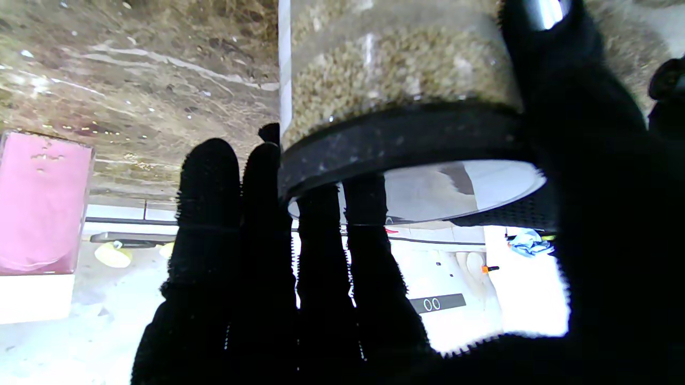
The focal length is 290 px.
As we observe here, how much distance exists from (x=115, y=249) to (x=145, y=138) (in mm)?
285

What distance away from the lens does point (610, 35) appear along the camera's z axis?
15.2cm

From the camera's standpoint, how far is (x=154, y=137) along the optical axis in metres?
0.233

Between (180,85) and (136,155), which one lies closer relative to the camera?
(180,85)

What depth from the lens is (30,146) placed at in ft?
0.700

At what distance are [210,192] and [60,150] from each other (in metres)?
0.217

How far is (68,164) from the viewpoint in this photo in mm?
226

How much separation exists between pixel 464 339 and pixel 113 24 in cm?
81.6

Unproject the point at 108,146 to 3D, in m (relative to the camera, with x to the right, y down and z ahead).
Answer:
(-0.188, -0.038, 0.243)

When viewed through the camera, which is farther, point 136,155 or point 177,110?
point 136,155

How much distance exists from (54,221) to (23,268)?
1.39 inches

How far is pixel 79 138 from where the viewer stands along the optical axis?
0.226 meters

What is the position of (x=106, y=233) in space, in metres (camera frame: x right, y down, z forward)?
(-0.333, 0.063, 0.427)

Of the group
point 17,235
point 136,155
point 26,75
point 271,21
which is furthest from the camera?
point 136,155

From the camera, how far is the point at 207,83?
0.172 meters

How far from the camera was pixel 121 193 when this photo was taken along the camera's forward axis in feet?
1.236

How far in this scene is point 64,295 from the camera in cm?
21.0

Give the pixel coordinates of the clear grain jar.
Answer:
[396, 69]
